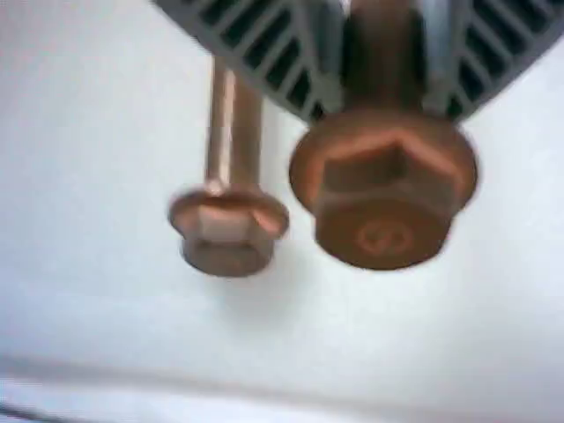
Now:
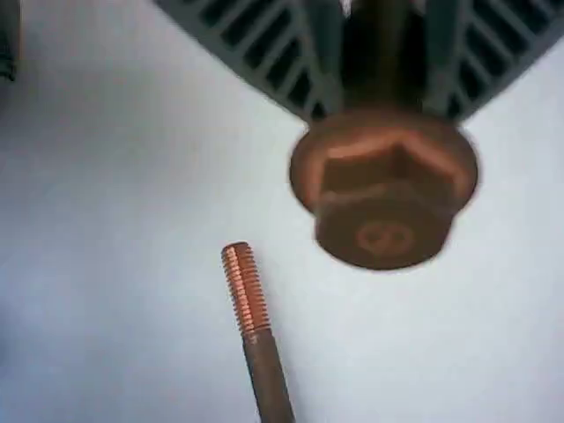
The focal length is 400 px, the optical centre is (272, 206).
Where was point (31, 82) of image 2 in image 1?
out of view
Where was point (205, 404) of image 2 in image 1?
out of view
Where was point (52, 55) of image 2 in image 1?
out of view
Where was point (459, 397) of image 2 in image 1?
out of view
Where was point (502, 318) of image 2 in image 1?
out of view
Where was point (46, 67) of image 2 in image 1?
out of view
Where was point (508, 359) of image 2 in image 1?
out of view
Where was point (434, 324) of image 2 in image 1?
out of view
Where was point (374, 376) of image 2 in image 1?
out of view
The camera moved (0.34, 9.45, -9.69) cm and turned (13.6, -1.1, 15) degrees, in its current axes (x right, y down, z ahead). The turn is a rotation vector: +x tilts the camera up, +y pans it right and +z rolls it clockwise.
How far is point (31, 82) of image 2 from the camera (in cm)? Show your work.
Same point in image 1: out of view, so can't triangulate
Depth: about 23.7 cm
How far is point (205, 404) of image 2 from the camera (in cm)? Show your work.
Same point in image 1: out of view, so can't triangulate
Depth: about 28.2 cm
